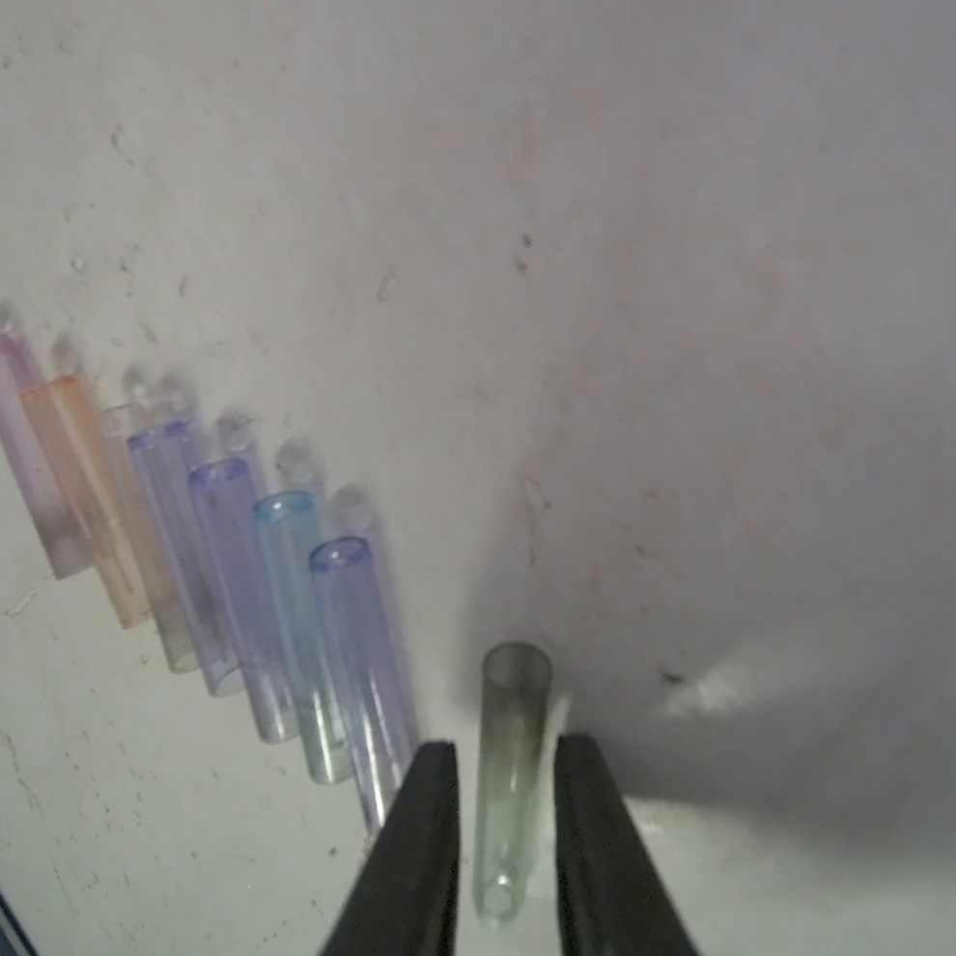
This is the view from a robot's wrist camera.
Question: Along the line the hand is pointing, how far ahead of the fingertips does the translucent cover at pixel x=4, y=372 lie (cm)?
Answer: 5.6 centimeters.

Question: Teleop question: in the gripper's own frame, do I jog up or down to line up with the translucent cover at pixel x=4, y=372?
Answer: Up.

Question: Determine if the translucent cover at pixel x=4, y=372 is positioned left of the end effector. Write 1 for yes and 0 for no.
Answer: 1

